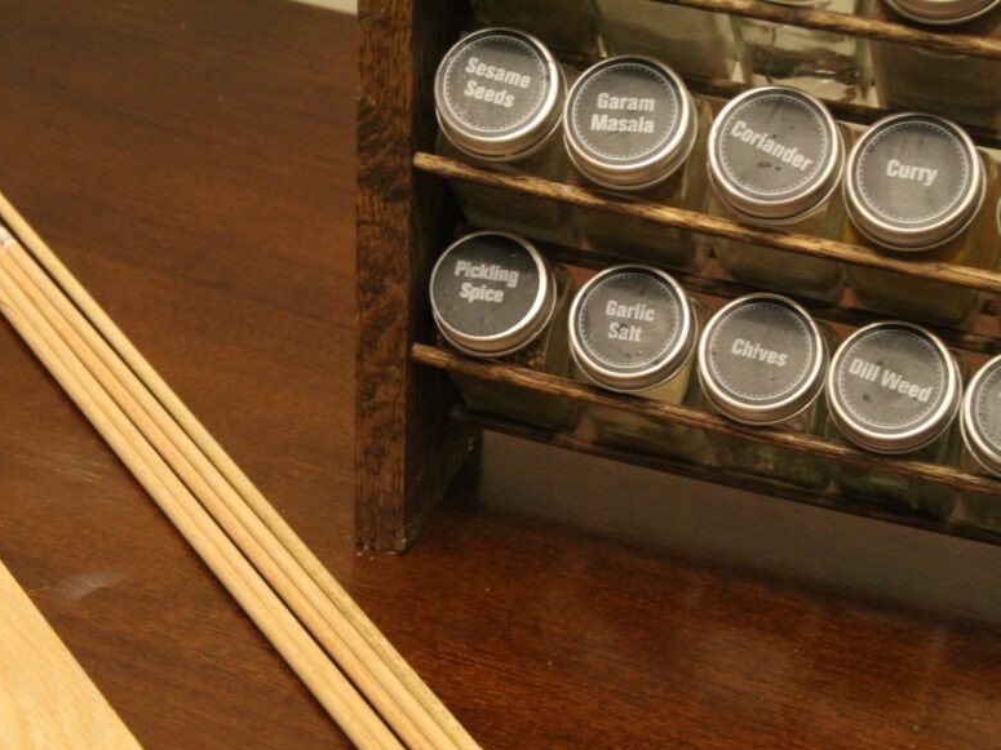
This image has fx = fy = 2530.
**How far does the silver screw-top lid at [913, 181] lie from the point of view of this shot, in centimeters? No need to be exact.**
The camera is 80 cm from the silver screw-top lid at [913, 181].

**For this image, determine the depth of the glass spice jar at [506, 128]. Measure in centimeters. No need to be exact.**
82 cm from the camera.

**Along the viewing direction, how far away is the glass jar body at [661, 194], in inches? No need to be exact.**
The depth is 33 in.

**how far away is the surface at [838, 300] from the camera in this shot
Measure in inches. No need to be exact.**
I'd say 34 in.

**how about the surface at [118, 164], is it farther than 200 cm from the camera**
no

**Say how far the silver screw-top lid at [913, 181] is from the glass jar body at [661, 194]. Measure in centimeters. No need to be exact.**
It's about 8 cm.

